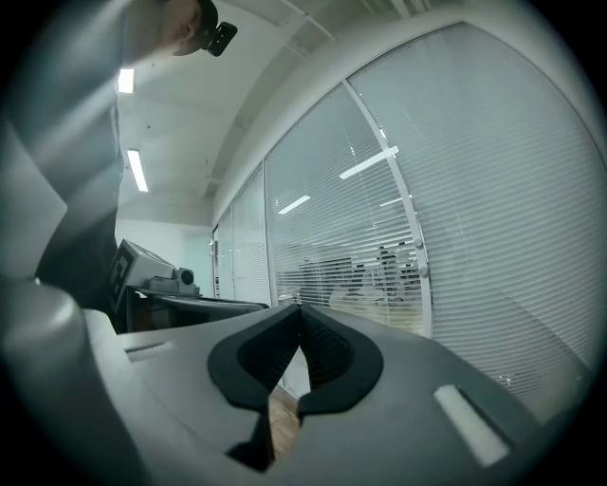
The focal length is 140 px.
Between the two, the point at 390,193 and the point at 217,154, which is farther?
the point at 217,154

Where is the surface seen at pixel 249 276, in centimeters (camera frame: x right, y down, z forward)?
(-56.8, 38.5, 143.2)

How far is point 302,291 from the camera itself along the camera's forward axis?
0.876m

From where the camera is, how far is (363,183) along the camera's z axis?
62.0cm

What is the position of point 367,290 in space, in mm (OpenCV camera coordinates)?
(281, 224, 583)

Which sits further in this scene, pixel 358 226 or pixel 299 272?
pixel 299 272

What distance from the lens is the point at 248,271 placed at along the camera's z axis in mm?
1471

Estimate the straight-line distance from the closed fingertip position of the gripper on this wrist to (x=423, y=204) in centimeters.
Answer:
57.6

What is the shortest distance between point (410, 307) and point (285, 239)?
32.93 inches

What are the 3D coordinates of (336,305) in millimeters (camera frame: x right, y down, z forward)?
(167, 335, 692)

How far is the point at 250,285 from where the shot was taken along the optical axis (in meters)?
1.409

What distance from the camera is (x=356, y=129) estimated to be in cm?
63.7

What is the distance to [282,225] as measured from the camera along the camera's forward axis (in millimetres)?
1062

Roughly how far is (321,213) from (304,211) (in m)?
0.142

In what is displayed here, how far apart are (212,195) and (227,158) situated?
4.342 ft

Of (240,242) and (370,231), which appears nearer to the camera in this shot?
(370,231)

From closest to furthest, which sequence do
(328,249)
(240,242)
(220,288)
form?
1. (328,249)
2. (240,242)
3. (220,288)

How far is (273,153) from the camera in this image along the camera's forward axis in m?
1.234

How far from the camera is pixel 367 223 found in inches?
23.80

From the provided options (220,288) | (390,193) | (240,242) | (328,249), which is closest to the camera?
(390,193)

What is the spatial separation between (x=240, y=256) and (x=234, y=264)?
261 millimetres

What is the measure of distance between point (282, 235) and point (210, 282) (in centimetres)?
310.8

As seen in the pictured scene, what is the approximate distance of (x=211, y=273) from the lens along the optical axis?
3.119 meters

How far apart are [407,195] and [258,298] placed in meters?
1.366

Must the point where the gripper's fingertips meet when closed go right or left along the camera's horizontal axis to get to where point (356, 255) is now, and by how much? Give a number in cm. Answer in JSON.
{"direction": "right", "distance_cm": 24.8}

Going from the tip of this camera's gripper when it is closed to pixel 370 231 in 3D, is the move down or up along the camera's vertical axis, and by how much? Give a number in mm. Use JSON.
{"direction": "up", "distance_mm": 93}

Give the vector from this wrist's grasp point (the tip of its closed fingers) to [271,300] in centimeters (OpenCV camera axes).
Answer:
(-25.6, 44.0, 100.0)
